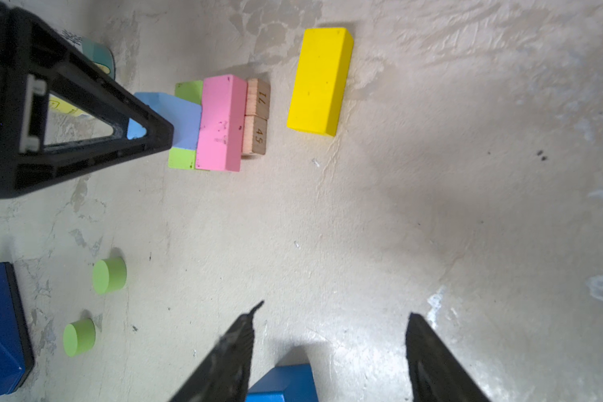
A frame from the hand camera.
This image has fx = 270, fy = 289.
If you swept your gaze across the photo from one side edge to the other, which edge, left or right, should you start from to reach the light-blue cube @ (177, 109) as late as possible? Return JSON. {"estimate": "right"}
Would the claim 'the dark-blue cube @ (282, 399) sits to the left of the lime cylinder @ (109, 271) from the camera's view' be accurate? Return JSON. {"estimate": "no"}
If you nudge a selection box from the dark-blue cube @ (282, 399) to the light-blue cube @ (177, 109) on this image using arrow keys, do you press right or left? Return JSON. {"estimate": "left"}
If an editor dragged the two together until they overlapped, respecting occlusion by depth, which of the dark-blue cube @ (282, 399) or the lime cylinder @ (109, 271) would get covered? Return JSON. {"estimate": "the lime cylinder"}
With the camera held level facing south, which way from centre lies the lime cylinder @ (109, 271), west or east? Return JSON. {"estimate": "east"}
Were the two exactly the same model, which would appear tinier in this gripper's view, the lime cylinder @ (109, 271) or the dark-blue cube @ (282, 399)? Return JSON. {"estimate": "the lime cylinder"}
